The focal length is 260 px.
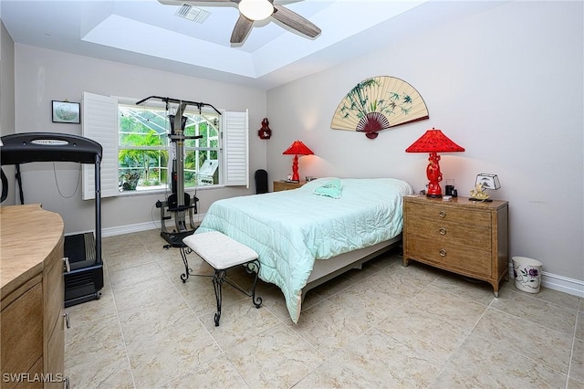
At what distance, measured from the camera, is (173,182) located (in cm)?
414

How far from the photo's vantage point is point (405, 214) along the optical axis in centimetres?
282

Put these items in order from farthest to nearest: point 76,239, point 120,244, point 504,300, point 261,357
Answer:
1. point 120,244
2. point 76,239
3. point 504,300
4. point 261,357

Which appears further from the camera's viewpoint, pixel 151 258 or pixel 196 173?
pixel 196 173

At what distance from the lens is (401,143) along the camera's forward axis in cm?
341

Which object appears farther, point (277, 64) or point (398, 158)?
point (277, 64)

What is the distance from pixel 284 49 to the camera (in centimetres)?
406

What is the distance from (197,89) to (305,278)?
13.9 feet

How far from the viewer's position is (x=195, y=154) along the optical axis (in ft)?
16.4

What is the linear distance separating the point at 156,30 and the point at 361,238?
3.97 meters

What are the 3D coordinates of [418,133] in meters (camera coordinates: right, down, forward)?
(1.56, -0.75, 3.24)

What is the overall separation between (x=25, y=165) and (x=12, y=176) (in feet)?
1.00

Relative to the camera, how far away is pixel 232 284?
96.8 inches

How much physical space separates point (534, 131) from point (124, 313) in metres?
3.86

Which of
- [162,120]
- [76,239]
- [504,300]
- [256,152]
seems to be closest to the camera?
[504,300]

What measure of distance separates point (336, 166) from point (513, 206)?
233 cm

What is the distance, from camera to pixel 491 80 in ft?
8.71

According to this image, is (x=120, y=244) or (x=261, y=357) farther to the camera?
(x=120, y=244)

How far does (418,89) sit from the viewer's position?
3.21 meters

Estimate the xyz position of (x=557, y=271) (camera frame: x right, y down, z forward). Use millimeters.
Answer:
(2397, 695, 2371)

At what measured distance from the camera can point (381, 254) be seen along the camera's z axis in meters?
3.11

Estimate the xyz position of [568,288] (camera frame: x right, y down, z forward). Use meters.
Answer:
(2.42, 0.82, 2.31)

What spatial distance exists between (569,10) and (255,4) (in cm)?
263
